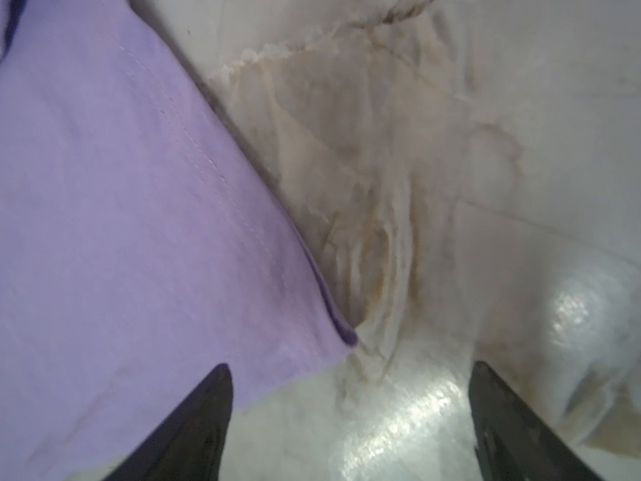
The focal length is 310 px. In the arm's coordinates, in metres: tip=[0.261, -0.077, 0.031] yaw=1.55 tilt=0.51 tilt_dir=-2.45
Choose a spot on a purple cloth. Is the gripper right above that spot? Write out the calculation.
Purple cloth: at (115, 262)
Spot straight below the gripper: (364, 348)
Gap right in the picture: about -0.119 m
Gap up in the picture: about 0.021 m
Picture right, in the arm's axes = (cos(yaw), sin(yaw)) = (cos(1.55), sin(1.55)) = (0.021, 1.000)
Picture up, in the arm's axes = (-sin(yaw), cos(yaw)) = (-1.000, 0.021)
Move = gap right * picture right + gap up * picture up = -0.119 * (0.021, 1.000) + 0.021 * (-1.000, 0.021) = (-0.023, -0.119) m
Goal = tip + move = (0.261, -0.077) + (-0.023, -0.119) = (0.238, -0.196) m
Distance to move = sqrt((-0.023)^2 + (-0.119)^2) = 0.121 m
Lined up (within 0.02 m)? 0.121 >= 0.02, so no
